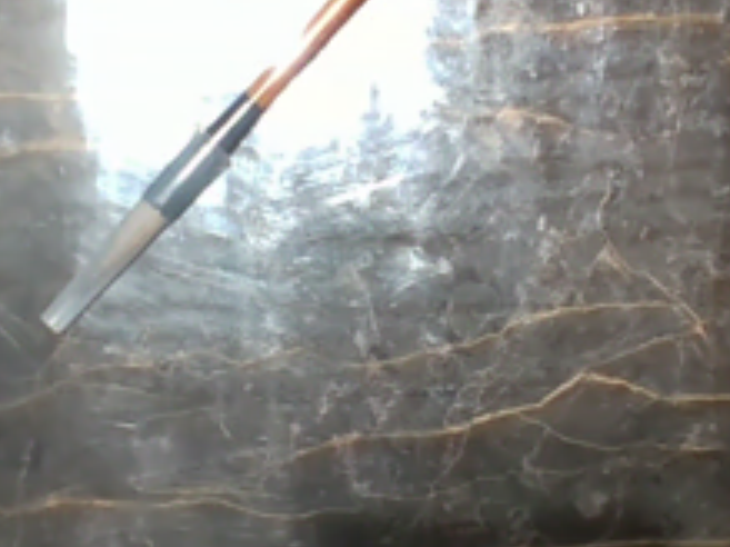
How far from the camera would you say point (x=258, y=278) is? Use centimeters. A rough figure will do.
42 centimetres
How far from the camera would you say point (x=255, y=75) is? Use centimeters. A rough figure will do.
42 centimetres
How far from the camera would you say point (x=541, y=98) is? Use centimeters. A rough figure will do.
43 centimetres
